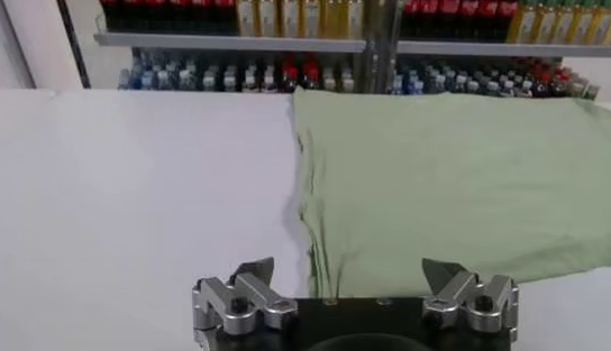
**Question:** What is the direct line distance between the spot at (176,104) and the spot at (495,215)? Give it in millimetres.
**Answer:** 479

**Question:** Determine whether the spot at (74,191) is positioned at a distance of less than 660 mm from the camera. (yes/no)
**Answer:** yes

**Question:** closer to camera: the spot at (567,338) or the spot at (55,274)?
**Answer:** spot at (567,338)

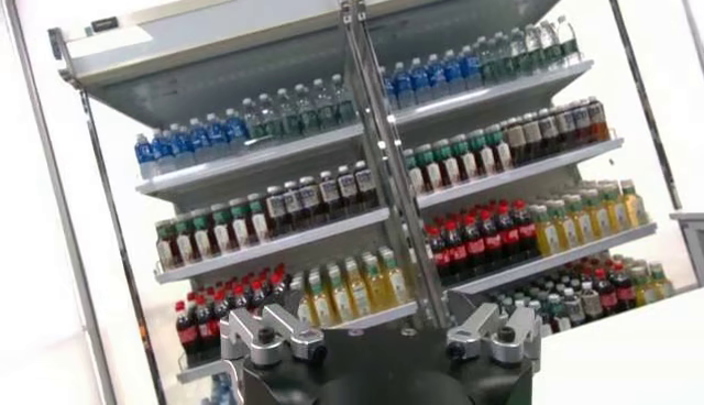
**Question:** What is the direct line distance between the spot at (194,146) and the spot at (179,96)? Give it in millimetres.
**Answer:** 283

**Question:** Determine whether the spot at (127,349) is positioned at a distance of less than 2400 mm from the camera. (yes/no)
**Answer:** yes

**Question:** closer to camera: the spot at (89,352) or the spot at (576,200)?
**Answer:** spot at (576,200)

